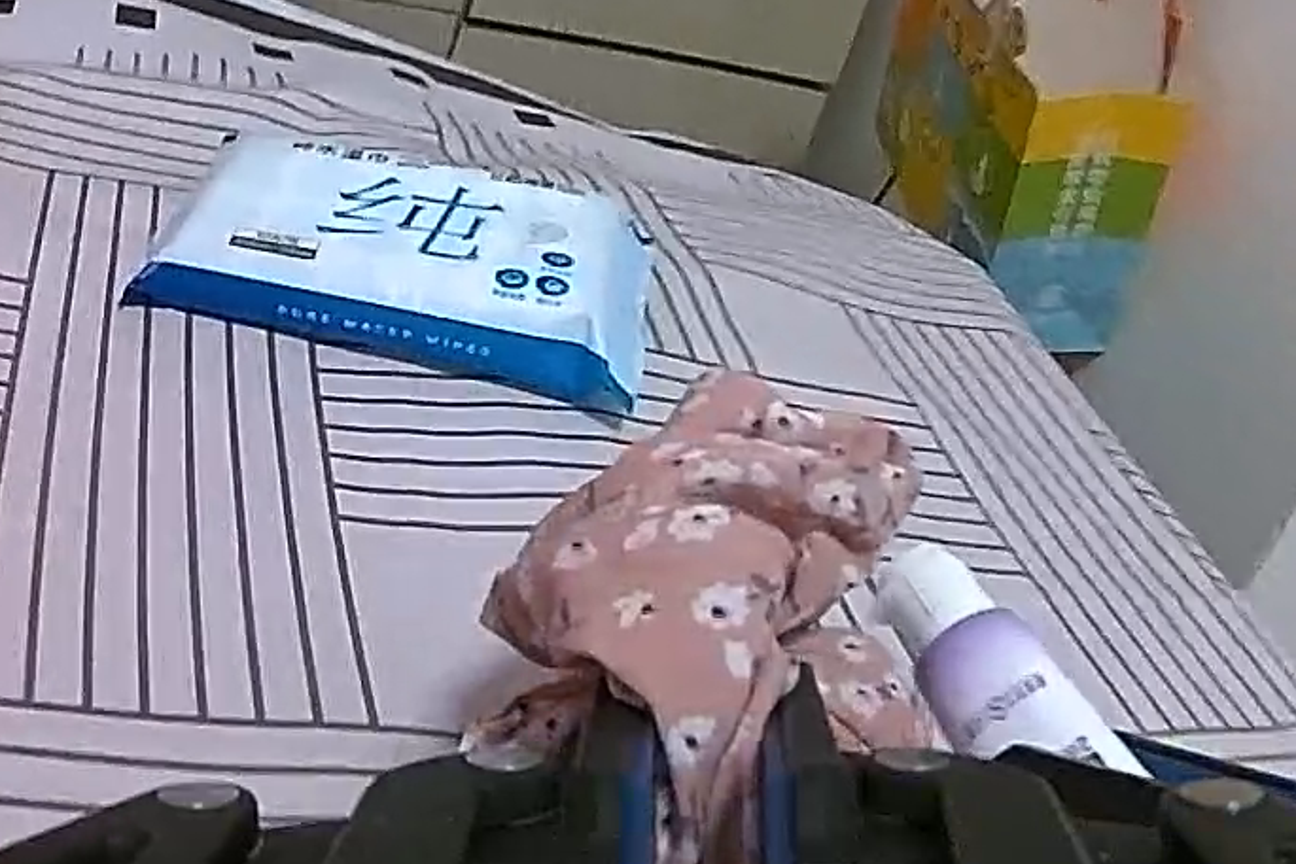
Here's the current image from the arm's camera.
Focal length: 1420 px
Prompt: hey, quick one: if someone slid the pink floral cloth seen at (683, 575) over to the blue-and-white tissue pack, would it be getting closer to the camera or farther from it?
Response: farther

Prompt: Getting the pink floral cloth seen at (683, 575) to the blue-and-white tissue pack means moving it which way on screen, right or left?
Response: left

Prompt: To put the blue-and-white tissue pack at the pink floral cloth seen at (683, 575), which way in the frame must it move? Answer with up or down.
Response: down

